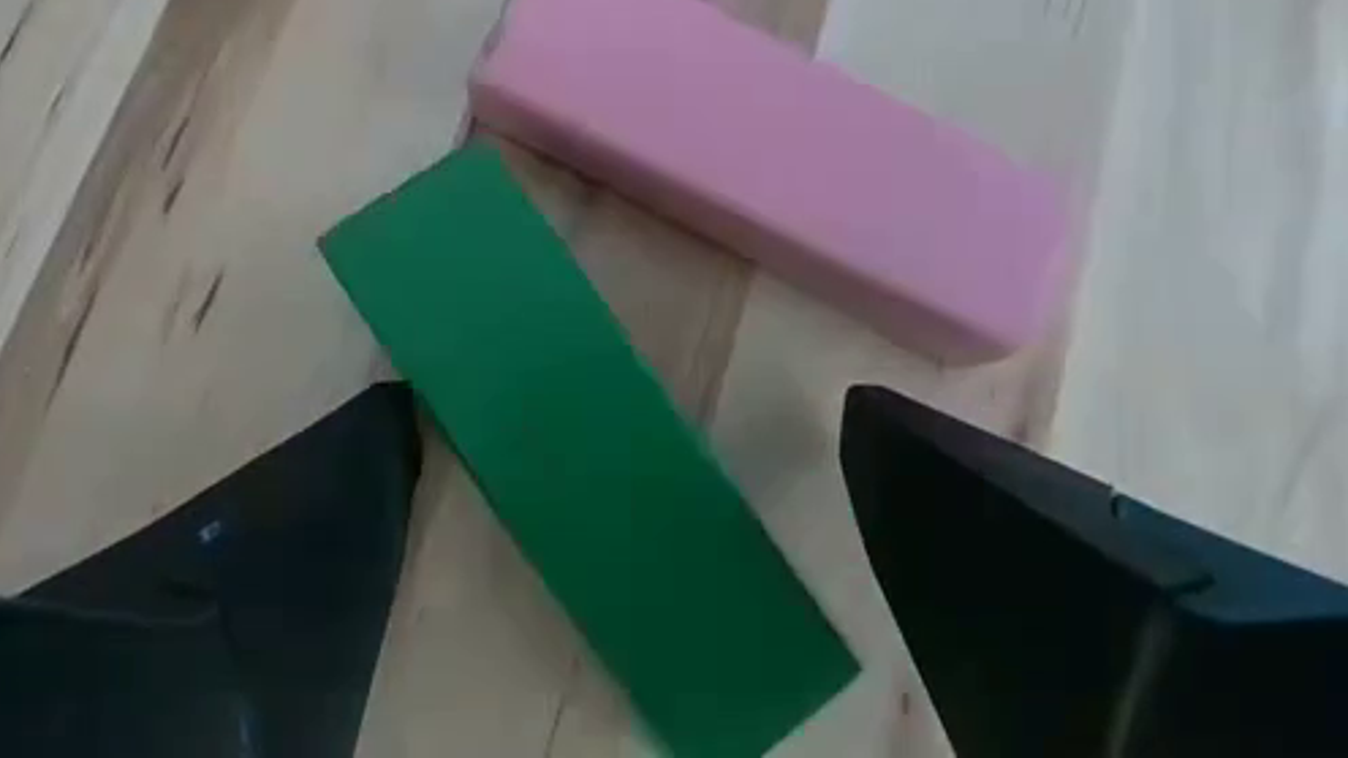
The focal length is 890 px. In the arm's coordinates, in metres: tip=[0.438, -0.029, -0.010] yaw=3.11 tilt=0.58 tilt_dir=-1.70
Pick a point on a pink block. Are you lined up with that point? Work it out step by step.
Pink block: at (775, 175)
Where the gripper would land: (644, 420)
Gap right in the image ≈ 0.010 m
Gap up in the image ≈ 0.024 m
Image right, in the arm's axes = (cos(yaw), sin(yaw)) = (cos(3.11), sin(3.11)) = (-1.000, 0.032)
Image up, in the arm's axes = (-sin(yaw), cos(yaw)) = (-0.032, -1.000)
Move = gap right × image right + gap up × image up = 0.010 × (-1.000, 0.032) + 0.024 × (-0.032, -1.000) = (-0.011, -0.024) m
Goal = tip + move = (0.438, -0.029) + (-0.011, -0.024) = (0.427, -0.053) m
Length of the move = √((-0.011)² + (-0.024)²) = 0.026 m
Lined up (within 0.02 m)? 0.026 ≥ 0.02, so no
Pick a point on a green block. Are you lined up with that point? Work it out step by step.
Green block: at (585, 446)
Where the gripper would land: (644, 420)
Gap right in the image ≈ -0.010 m
Gap up in the image ≈ -0.003 m
Image right, in the arm's axes = (cos(yaw), sin(yaw)) = (cos(3.11), sin(3.11)) = (-1.000, 0.032)
Image up, in the arm's axes = (-sin(yaw), cos(yaw)) = (-0.032, -1.000)
Move = gap right × image right + gap up × image up = -0.010 × (-1.000, 0.032) + (-0.003) × (-0.032, -1.000) = (0.010, 0.003) m
Goal = tip + move = (0.438, -0.029) + (0.010, 0.003) = (0.448, -0.026) m
Length of the move = √(0.010² + 0.003²) = 0.010 m
Lined up (within 0.02 m)? 0.010 < 0.02, so yes
